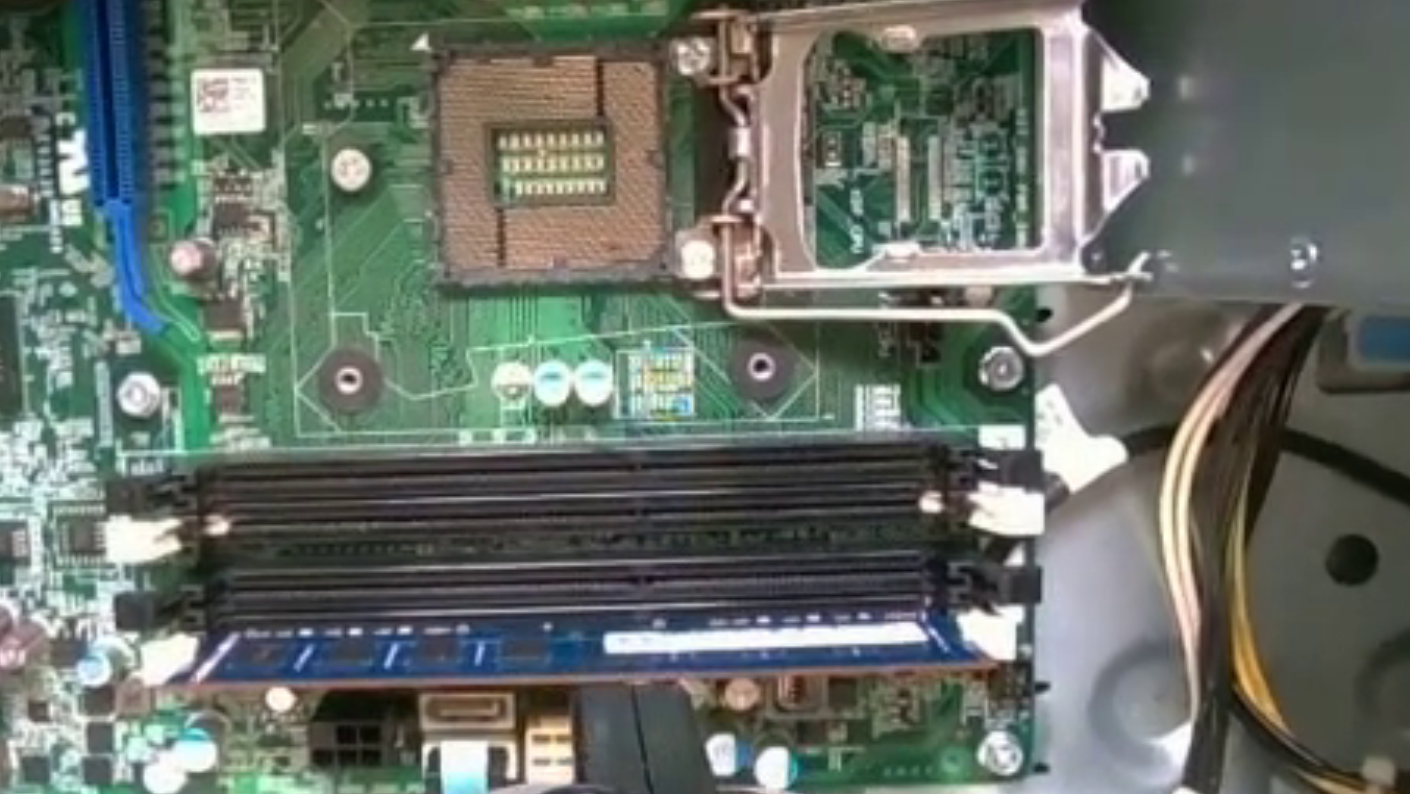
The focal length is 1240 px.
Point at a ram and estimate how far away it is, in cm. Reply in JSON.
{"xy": [589, 642], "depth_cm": 21.3}
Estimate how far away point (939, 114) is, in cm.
21.9
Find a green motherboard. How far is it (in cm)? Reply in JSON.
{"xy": [326, 279], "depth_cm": 22.4}
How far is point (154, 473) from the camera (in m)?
0.214
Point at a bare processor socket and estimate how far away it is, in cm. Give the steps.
Pixel: (542, 164)
Edge pixels: (439, 167), (664, 167)
Span in pixels = 664 - 439 = 225 px
True span ~ 4.0 cm
Depth = focal length * true span / span in pixels = 1240 * 4.0 / 225 = 22.0 cm
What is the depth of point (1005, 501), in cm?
20.9
